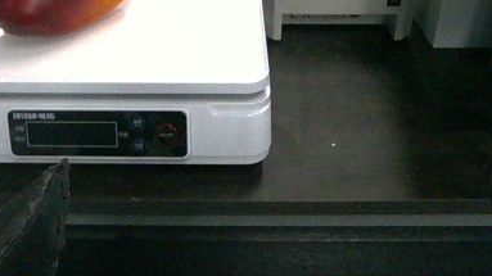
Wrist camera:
[request] tool tip to the scale at 16,103, distance please
(in mm) Format: JSON
[reply] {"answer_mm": 319}
